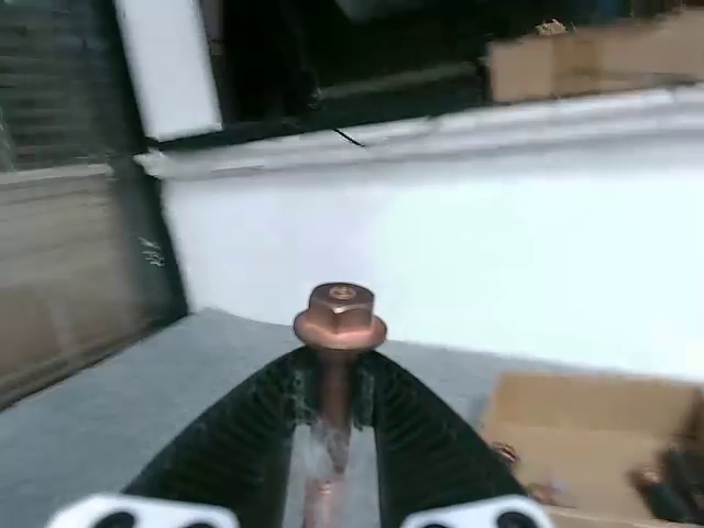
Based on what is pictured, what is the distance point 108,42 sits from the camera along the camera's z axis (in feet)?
2.48

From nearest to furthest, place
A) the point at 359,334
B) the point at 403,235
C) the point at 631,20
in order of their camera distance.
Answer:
the point at 359,334 < the point at 631,20 < the point at 403,235

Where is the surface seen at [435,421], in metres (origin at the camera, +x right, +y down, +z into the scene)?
(0.014, 0.032, 0.101)

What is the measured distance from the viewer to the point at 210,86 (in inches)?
28.64

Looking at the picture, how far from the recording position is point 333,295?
0.13 meters

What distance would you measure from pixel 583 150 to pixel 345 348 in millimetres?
411

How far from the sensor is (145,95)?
0.80m

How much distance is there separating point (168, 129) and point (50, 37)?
19.4 centimetres

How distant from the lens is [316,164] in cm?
62.0

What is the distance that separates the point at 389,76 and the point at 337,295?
522mm

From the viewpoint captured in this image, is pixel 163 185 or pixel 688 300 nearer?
pixel 688 300

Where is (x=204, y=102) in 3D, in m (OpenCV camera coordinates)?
(-0.240, -0.241, 0.741)

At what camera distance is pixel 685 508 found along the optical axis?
313 mm

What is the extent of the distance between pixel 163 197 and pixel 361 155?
40.7 cm

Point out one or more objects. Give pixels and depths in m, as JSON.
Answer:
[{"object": "copper bolt", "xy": [339, 320], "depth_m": 0.120}]

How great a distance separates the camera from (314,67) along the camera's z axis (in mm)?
647

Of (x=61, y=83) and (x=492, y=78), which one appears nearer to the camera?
(x=492, y=78)

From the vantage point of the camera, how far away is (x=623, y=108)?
403 mm
